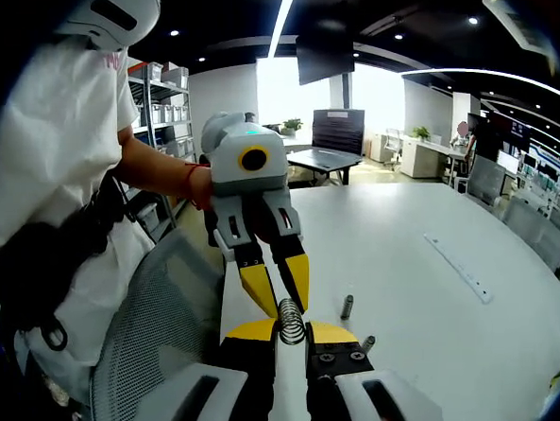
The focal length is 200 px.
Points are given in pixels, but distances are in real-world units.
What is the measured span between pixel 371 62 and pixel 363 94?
2.956ft

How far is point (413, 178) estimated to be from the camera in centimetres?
322.2

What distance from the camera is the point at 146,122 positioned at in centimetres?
155.3

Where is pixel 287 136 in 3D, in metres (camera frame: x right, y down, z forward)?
(0.111, -1.146, 2.967)

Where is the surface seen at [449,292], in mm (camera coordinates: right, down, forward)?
(380, 175, 299)

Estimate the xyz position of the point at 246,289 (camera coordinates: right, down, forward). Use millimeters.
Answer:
(-28, 63, 151)

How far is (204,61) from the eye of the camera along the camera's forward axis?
319.4cm

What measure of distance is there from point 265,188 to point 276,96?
4148 millimetres

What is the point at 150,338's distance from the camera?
0.202 meters

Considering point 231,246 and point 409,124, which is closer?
point 231,246

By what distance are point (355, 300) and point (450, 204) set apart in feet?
2.441

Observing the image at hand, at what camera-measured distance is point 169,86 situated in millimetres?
1992

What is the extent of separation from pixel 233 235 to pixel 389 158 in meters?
4.623

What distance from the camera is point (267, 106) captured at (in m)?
3.724

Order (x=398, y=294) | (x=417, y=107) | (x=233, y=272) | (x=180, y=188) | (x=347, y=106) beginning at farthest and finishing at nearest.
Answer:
(x=417, y=107) > (x=347, y=106) > (x=233, y=272) > (x=398, y=294) > (x=180, y=188)

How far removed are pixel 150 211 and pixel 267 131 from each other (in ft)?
6.533

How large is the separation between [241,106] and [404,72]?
3941mm

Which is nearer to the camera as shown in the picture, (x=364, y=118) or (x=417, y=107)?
(x=364, y=118)

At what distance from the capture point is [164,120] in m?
1.979

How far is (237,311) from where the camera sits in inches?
13.25

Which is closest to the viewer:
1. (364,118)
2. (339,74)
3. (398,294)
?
(398,294)

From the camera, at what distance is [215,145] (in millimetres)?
178

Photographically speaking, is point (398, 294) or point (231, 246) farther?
point (398, 294)
